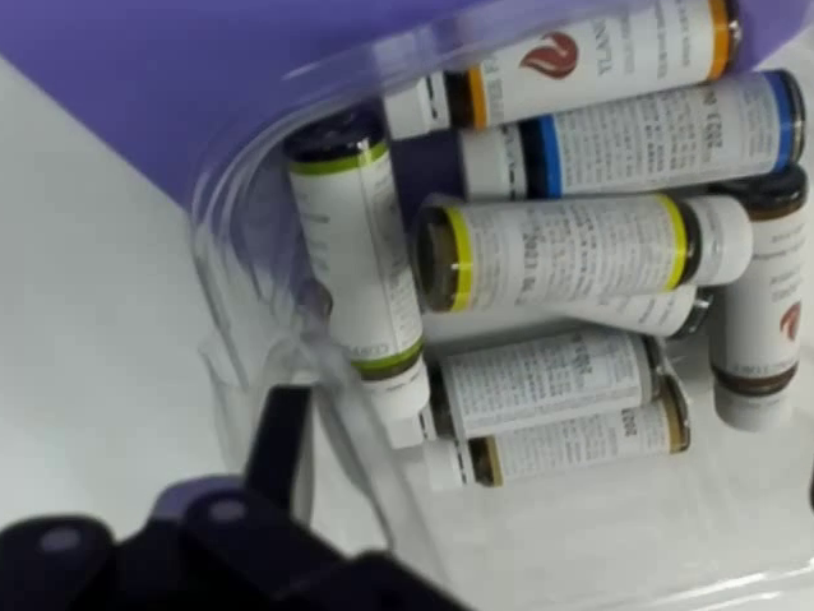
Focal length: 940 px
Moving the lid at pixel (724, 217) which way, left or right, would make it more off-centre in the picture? Right.
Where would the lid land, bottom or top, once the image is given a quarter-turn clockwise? Bottom.
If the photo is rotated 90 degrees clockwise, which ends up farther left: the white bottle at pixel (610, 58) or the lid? The lid.
